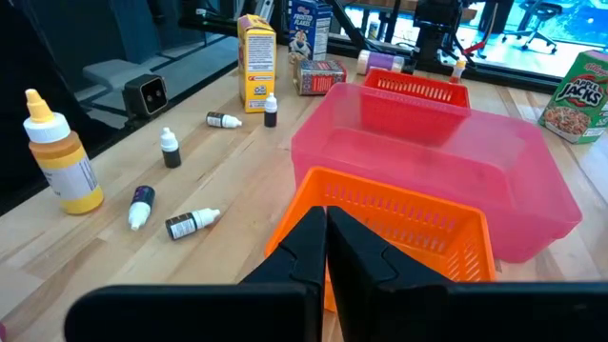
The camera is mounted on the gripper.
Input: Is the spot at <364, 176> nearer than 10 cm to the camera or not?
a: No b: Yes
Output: a: No
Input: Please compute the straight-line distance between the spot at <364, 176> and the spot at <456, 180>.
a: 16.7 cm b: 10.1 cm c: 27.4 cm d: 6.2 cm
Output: a: 16.7 cm
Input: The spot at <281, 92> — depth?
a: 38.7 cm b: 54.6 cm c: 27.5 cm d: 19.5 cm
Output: b: 54.6 cm
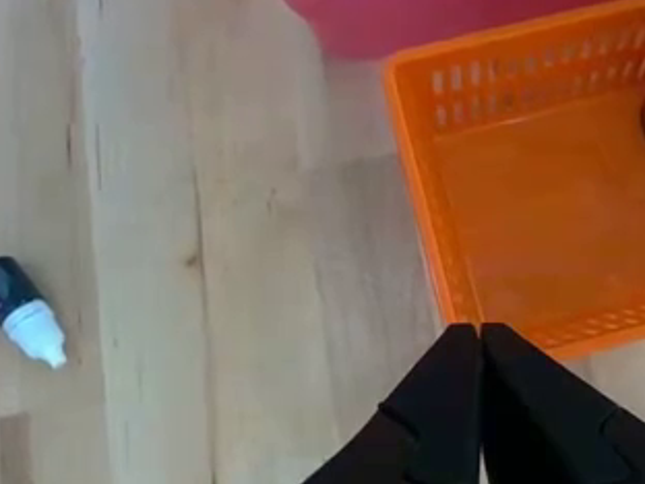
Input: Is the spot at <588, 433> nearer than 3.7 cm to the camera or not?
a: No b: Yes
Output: a: No
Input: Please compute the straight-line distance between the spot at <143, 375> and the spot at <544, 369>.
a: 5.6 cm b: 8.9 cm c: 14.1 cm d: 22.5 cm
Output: d: 22.5 cm
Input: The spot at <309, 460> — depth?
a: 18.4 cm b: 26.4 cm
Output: b: 26.4 cm
